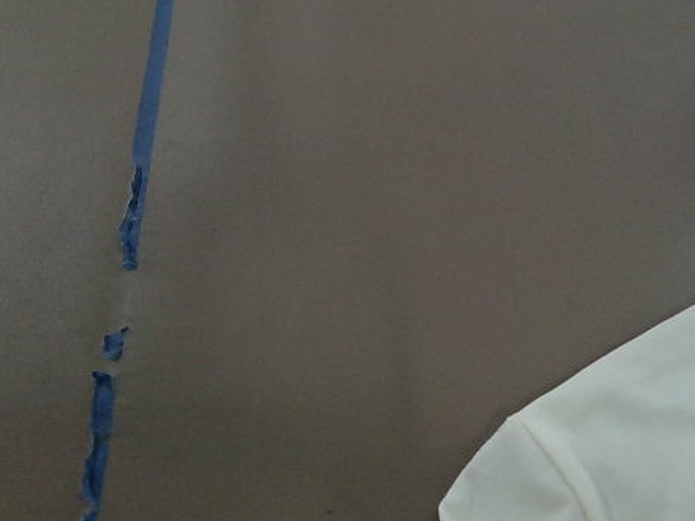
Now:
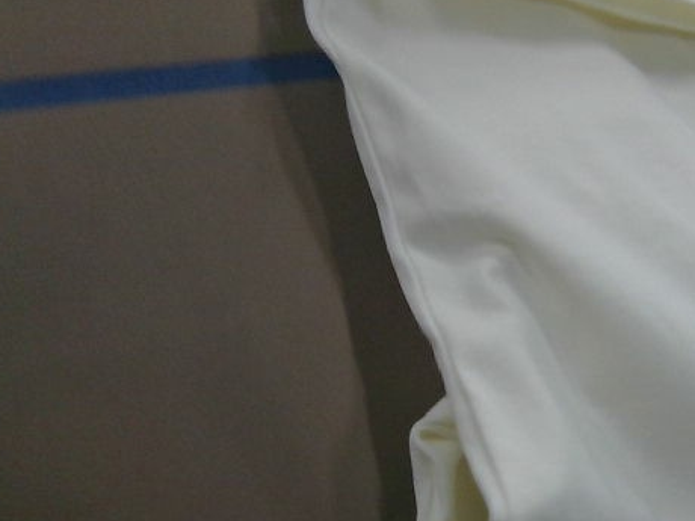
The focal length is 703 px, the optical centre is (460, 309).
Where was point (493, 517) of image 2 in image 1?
out of view
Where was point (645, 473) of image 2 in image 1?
out of view
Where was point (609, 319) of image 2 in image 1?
out of view
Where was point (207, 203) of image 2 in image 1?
out of view
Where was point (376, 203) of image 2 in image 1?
out of view
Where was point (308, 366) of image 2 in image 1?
out of view
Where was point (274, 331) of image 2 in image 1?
out of view
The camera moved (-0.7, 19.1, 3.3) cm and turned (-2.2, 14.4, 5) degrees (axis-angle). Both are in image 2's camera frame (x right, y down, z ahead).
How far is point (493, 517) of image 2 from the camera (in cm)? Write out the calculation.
Match in image 1: out of view, so can't triangulate
Estimated depth ≈ 15.0 cm
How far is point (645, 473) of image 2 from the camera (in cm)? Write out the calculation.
Match in image 1: out of view, so can't triangulate
Estimated depth ≈ 18.6 cm
